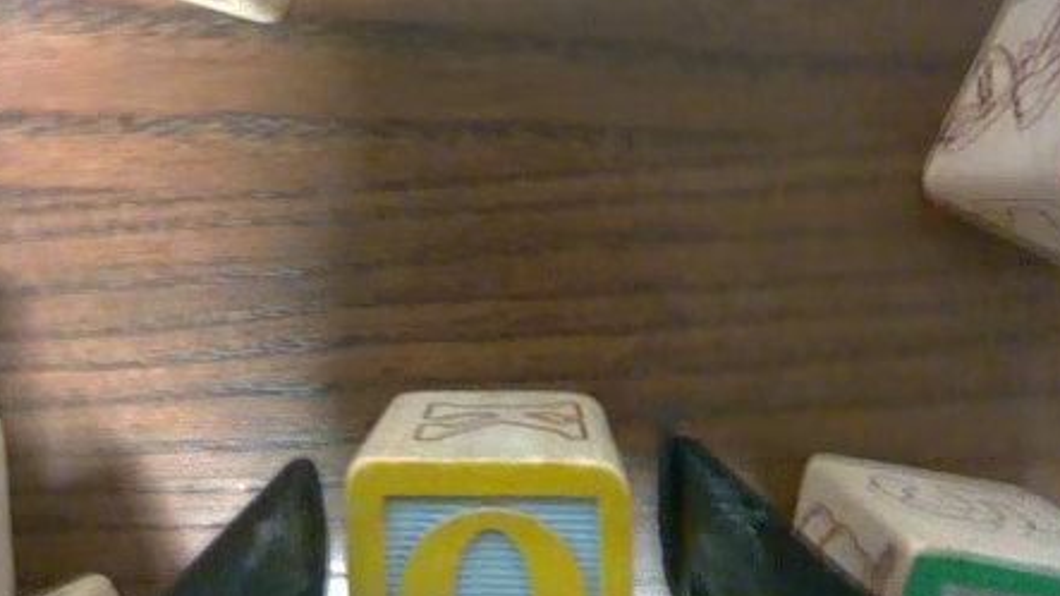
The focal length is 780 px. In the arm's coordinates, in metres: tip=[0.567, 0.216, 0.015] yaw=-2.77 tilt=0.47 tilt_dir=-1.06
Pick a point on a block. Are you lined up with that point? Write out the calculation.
Block: at (489, 487)
Going straight down, the gripper lands at: (471, 517)
Error right in the picture ~ 0.003 m
Error up in the picture ~ 0.008 m
Picture right, in the arm's axes = (cos(yaw), sin(yaw)) = (cos(-2.77), sin(-2.77)) = (-0.932, -0.363)
Picture up, in the arm's axes = (-sin(yaw), cos(yaw)) = (0.363, -0.932)
Move = error right * picture right + error up * picture up = 0.003 * (-0.932, -0.363) + 0.008 * (0.363, -0.932) = (0.000, -0.009) m
Target = tip + move = (0.567, 0.216) + (0.000, -0.009) = (0.567, 0.207) m
Distance to move = sqrt(0.000**2 + (-0.009)**2) = 0.009 m
Lined up (within 0.02 m)? 0.009 < 0.02, so yes
